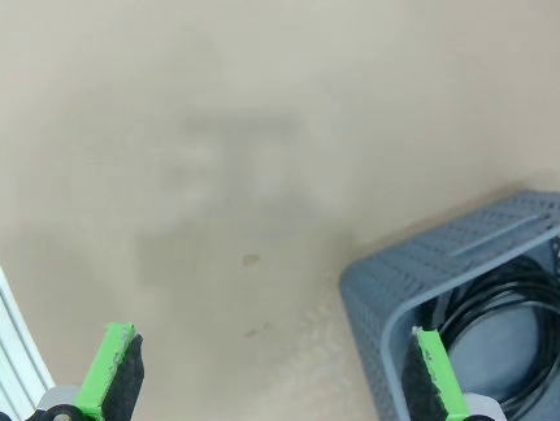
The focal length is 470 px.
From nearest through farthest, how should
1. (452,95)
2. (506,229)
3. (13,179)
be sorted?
(506,229), (13,179), (452,95)

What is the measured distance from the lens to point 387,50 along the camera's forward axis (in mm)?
346

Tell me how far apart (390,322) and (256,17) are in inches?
9.20

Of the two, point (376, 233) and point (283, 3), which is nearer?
point (283, 3)

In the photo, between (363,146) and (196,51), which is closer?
(196,51)

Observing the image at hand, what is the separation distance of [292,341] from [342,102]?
0.188 metres

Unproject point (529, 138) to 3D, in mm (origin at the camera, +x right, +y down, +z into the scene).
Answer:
(219, -62, 372)

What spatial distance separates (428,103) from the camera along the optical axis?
1.166ft

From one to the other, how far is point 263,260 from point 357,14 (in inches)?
7.94

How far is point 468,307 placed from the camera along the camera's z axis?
34.4cm

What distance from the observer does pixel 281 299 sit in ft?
1.168

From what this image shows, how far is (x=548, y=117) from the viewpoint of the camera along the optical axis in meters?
0.373

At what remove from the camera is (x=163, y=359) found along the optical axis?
349mm

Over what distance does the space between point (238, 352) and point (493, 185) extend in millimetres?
250

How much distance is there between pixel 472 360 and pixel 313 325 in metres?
0.153

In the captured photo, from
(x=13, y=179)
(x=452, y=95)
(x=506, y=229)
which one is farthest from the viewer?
(x=452, y=95)

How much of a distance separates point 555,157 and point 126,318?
1.282ft

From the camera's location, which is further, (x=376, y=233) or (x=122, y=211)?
(x=376, y=233)

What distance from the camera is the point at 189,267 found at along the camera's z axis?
0.343m

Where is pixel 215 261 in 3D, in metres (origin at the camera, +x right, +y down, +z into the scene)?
(-0.048, 0.038, 0.346)

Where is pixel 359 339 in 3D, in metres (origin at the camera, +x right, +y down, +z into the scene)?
(0.059, 0.096, 0.340)

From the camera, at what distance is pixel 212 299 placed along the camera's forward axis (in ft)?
1.144

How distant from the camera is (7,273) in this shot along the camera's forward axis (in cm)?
32.4
